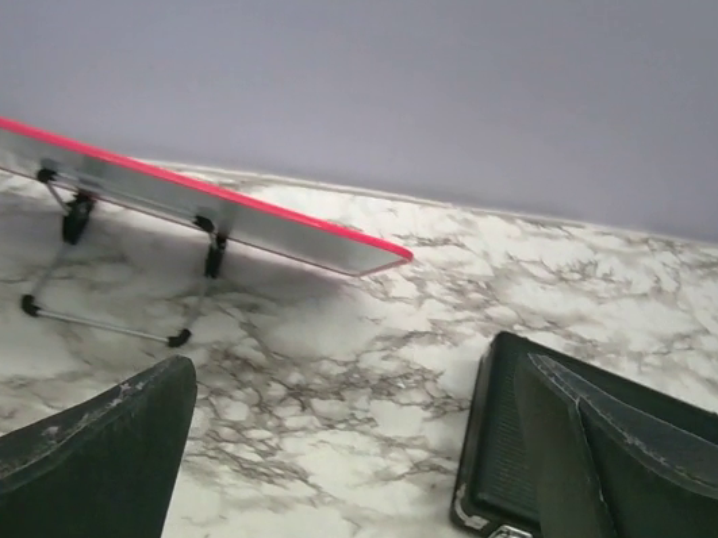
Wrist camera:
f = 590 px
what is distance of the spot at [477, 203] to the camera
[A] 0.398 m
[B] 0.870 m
[B] 0.870 m
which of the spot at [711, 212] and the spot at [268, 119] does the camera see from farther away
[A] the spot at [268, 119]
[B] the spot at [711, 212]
[B] the spot at [711, 212]
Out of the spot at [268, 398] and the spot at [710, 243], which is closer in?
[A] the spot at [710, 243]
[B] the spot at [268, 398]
[B] the spot at [268, 398]
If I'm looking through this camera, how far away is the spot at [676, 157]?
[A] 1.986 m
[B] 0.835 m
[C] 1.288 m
[B] 0.835 m
